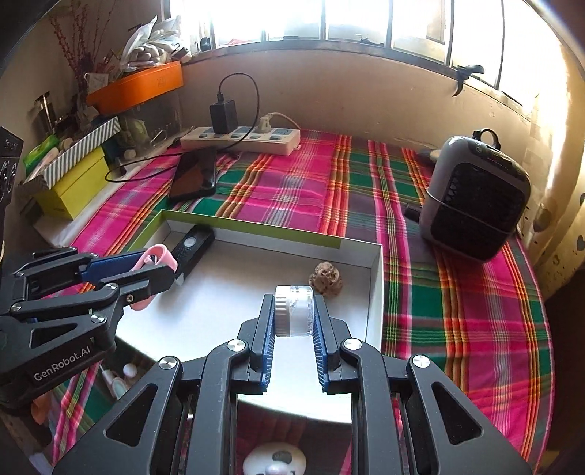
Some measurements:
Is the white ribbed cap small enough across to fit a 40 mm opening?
Yes

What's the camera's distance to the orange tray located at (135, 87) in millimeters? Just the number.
302

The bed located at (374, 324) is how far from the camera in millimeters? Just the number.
Bed not found

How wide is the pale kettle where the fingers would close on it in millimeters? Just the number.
Not in the image

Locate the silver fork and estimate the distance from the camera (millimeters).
Not found

